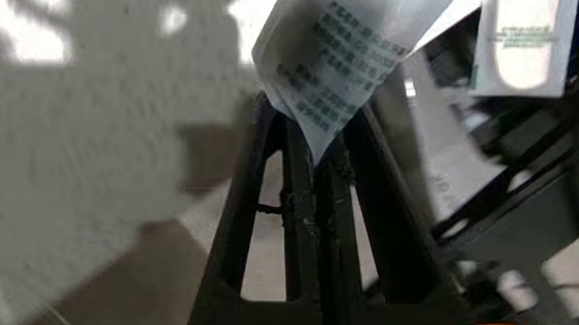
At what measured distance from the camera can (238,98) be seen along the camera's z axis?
10.06 inches

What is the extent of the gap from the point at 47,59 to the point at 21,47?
1.0 cm

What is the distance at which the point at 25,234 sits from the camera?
0.256 meters

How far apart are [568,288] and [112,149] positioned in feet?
0.909

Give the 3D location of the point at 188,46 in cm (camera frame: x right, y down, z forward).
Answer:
(-3.8, -4.3, 24.6)

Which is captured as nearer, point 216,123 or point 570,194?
point 216,123

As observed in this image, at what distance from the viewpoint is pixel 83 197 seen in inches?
10.06

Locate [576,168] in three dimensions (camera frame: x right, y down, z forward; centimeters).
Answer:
(15.3, 0.3, 36.6)

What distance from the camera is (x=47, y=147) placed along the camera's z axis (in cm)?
24.7

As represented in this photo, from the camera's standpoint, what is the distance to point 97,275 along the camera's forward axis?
26.5 centimetres

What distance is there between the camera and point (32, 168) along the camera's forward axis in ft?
0.815

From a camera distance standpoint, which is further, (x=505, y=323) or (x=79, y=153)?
(x=505, y=323)

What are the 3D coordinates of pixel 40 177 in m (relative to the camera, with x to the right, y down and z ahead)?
(-0.095, 0.006, 0.250)

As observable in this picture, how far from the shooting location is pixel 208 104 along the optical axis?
25.4 centimetres

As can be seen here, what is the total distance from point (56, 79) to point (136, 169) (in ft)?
0.148

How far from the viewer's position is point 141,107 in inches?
9.82

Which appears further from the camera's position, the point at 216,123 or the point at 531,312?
the point at 531,312

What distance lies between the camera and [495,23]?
251 mm

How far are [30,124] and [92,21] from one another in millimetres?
46

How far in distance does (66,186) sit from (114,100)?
0.038 m
